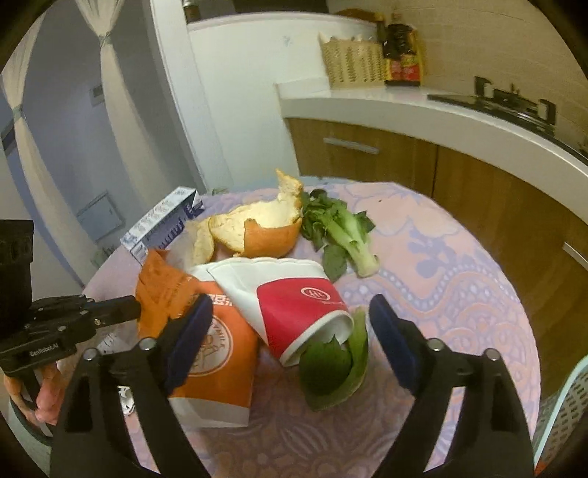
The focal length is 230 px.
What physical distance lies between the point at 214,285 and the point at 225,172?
0.419 m

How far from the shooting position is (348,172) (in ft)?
1.494

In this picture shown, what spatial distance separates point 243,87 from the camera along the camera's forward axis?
1.397 feet

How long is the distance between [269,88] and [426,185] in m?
0.419

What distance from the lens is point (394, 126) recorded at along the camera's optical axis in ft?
0.936

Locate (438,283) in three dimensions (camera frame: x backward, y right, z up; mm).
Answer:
(-158, 121, -36)

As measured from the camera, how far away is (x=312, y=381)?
0.103 m

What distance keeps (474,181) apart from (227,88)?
0.506 m

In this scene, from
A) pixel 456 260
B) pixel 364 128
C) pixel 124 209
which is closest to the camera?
pixel 456 260

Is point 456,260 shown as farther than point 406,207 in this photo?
No

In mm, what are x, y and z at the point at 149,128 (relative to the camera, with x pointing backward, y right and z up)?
(-600, -496, 386)

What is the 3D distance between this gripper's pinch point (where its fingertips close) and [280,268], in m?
0.039

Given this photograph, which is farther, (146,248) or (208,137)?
(208,137)

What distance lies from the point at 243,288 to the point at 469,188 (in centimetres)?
31.2

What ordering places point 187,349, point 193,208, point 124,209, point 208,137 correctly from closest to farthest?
point 187,349 → point 193,208 → point 208,137 → point 124,209

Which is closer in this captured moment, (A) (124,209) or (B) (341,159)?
(B) (341,159)

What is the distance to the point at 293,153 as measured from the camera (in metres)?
0.591

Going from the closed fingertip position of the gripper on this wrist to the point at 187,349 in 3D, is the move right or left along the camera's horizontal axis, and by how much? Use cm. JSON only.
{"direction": "left", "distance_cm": 4.4}

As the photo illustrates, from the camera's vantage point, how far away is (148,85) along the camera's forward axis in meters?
0.517

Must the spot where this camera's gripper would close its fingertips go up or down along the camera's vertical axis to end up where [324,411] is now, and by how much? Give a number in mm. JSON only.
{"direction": "down", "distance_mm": 71}

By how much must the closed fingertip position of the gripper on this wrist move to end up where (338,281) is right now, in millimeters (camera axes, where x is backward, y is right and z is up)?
(-57, 37, 2)

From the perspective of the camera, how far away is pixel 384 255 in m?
0.194

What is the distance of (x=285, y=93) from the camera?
0.476 metres

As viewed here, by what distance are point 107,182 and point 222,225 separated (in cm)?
185.0

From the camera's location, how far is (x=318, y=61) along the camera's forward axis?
0.478m

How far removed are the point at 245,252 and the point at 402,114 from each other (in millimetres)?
284

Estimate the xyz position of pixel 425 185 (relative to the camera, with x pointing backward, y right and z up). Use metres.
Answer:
(-0.308, 0.210, 0.088)
